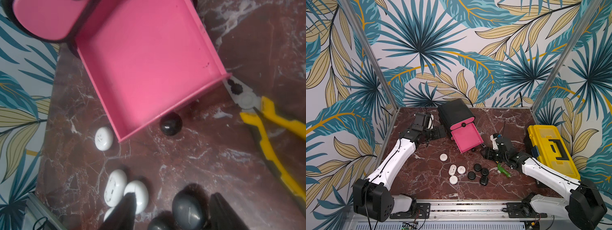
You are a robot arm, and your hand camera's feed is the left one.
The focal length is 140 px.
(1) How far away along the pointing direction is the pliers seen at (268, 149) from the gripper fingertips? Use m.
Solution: 0.058 meters
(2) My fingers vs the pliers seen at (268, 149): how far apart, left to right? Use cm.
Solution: 10.3 centimeters to the right
